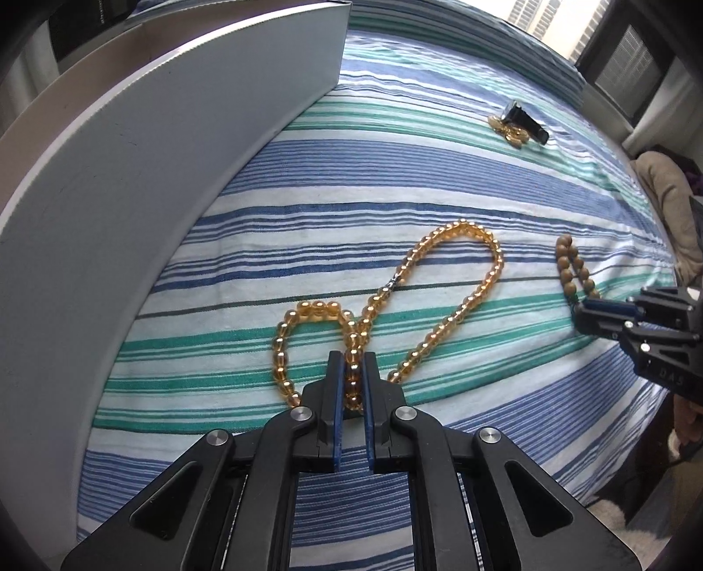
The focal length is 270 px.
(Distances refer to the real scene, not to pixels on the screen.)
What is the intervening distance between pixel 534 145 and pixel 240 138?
340 millimetres

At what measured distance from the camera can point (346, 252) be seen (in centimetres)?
15.1

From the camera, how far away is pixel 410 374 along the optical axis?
0.426 feet

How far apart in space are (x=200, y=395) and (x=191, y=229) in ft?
0.317

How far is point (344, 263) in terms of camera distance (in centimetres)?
14.8

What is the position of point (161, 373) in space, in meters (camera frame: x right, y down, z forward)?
(-0.097, 0.044, 0.108)

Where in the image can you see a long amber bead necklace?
(458, 304)

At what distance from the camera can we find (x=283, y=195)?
0.526 feet

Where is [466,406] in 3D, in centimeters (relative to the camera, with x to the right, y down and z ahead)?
(6.2, 6.5, 12.7)

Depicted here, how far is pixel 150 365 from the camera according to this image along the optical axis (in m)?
0.108

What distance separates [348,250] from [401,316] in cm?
4.7

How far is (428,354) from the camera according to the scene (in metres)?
0.135

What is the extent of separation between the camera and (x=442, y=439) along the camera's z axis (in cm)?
6.4

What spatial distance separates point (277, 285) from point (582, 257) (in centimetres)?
26.7

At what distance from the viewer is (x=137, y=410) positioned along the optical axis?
0.097 meters

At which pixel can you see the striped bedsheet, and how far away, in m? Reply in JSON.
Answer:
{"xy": [396, 176], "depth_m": 0.183}

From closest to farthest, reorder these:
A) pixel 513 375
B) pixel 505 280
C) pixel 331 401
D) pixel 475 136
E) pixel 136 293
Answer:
pixel 331 401, pixel 136 293, pixel 513 375, pixel 505 280, pixel 475 136

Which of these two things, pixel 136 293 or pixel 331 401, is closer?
pixel 331 401

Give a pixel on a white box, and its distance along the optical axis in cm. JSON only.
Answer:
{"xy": [144, 154], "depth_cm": 8.1}

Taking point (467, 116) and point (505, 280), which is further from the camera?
point (467, 116)
